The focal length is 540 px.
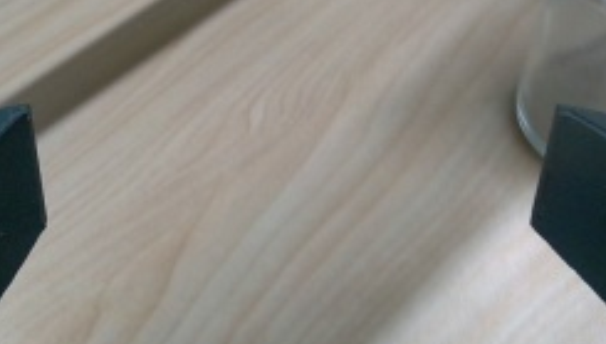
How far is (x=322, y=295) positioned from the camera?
7.41 inches

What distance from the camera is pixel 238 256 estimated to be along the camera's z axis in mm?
199

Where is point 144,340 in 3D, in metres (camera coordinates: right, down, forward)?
(-0.055, 0.058, 0.185)

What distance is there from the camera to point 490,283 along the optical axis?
18.6cm

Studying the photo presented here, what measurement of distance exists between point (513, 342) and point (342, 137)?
9.4 centimetres

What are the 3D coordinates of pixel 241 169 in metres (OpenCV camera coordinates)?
(-0.026, -0.001, 0.221)

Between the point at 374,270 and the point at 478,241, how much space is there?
1.46 inches

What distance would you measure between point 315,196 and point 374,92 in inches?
2.25

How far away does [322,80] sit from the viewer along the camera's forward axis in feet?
0.798

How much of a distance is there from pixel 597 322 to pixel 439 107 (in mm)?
94

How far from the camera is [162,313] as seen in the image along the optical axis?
190 mm

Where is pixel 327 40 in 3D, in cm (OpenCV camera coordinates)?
(1.2, -6.4, 25.8)

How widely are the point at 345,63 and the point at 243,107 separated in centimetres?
5.2

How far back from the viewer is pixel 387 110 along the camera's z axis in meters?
0.230

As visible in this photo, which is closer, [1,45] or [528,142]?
[528,142]

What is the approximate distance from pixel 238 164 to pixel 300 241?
0.143 feet

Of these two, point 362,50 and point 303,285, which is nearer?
point 303,285

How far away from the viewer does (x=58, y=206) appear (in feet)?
0.723

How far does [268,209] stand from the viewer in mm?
209

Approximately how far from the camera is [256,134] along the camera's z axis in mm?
229

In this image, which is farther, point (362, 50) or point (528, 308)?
point (362, 50)
